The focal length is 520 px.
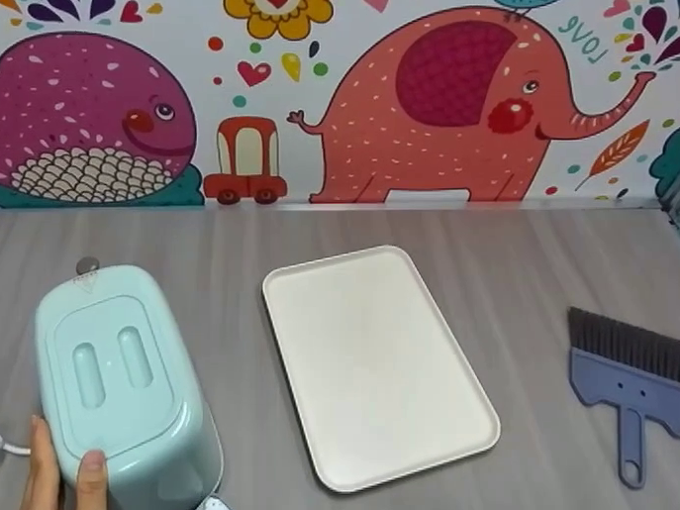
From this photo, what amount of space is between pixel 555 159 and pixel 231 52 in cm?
53.7

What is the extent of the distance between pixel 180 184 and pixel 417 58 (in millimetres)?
415

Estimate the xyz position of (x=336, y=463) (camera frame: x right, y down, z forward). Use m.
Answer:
(-0.006, 0.222, 0.570)

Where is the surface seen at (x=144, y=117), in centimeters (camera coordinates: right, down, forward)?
(-28.2, -19.9, 71.5)

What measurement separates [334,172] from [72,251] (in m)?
0.420

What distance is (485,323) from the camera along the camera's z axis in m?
0.720

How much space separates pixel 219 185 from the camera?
0.828 m

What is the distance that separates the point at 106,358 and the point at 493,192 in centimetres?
67.4

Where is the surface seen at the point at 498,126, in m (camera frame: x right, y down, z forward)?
(0.237, -0.195, 0.788)

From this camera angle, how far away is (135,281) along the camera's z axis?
0.523 meters

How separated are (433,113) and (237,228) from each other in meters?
0.343

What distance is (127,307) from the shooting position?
0.500 m

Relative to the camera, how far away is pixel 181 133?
29.34 inches

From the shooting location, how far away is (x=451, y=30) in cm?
66.3

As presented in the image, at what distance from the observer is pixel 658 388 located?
0.675m

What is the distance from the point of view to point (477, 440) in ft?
1.984

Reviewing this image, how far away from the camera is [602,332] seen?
71.3cm
